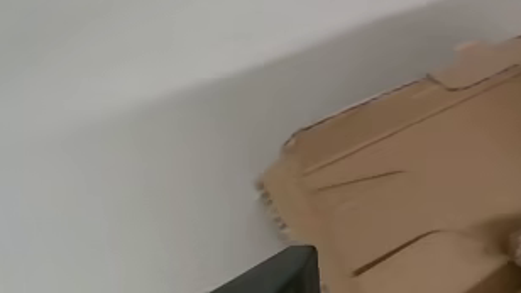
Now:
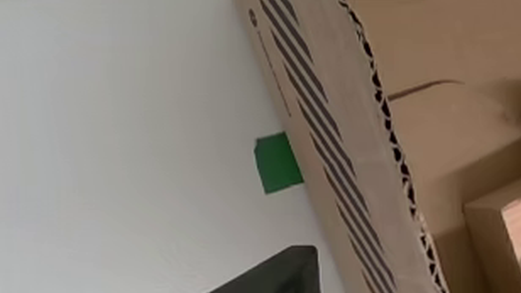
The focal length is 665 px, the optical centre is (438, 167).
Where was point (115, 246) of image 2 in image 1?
out of view
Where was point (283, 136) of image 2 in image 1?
out of view
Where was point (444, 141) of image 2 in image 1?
[438, 279]
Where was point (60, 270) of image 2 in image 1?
out of view
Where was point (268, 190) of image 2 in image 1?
out of view
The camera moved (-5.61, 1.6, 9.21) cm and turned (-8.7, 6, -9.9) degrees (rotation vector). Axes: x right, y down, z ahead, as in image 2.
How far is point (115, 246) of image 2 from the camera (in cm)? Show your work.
Same point in image 1: out of view, so can't triangulate
Depth ≈ 28.3 cm
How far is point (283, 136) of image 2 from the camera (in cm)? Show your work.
Same point in image 1: out of view, so can't triangulate
Depth ≈ 31.8 cm
